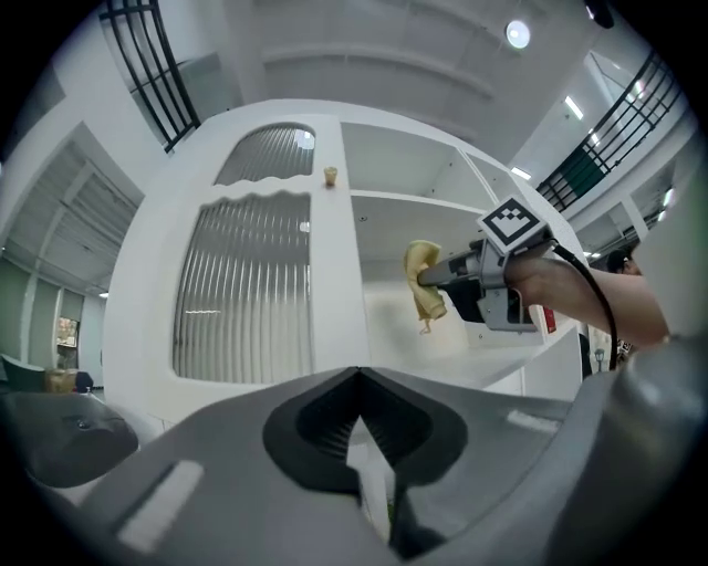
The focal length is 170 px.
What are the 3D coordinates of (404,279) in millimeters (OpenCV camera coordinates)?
(145, -15, 489)

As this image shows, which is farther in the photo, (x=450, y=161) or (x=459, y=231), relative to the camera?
(x=450, y=161)

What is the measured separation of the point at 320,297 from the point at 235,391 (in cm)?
13.5

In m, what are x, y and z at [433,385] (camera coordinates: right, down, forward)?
(0.040, 0.052, 0.074)

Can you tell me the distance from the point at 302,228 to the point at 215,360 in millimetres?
189

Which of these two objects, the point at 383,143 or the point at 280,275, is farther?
the point at 383,143

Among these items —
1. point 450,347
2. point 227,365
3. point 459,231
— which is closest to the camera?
point 227,365

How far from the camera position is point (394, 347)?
1.380 feet

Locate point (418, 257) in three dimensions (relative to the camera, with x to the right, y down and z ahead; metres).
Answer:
(0.107, -0.047, 0.273)

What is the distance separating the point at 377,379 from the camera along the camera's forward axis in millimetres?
86

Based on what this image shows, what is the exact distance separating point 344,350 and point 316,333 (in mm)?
33

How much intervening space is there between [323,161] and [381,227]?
16.6 centimetres

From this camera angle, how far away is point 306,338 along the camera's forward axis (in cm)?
16.2

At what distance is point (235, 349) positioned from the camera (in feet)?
0.494

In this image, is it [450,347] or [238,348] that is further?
[450,347]

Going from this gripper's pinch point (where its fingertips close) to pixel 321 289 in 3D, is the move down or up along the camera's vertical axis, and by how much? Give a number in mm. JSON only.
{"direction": "up", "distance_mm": 48}

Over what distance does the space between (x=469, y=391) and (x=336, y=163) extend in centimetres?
33.4

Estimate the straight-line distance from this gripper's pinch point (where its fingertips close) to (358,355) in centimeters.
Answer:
5.4

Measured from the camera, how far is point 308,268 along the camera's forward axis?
186 millimetres

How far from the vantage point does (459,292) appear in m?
0.231

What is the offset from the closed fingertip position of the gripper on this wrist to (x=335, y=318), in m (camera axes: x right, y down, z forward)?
(-0.029, -0.018, 0.059)

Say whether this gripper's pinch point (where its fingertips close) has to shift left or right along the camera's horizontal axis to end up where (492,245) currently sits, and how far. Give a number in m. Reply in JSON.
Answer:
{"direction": "right", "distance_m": 0.154}

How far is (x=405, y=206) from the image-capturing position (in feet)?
0.911

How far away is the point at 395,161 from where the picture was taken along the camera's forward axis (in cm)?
47.0

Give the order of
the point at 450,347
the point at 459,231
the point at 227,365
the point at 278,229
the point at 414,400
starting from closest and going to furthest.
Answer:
the point at 414,400 < the point at 227,365 < the point at 278,229 < the point at 459,231 < the point at 450,347

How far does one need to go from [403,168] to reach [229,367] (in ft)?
2.203

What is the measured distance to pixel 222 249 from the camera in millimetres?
180
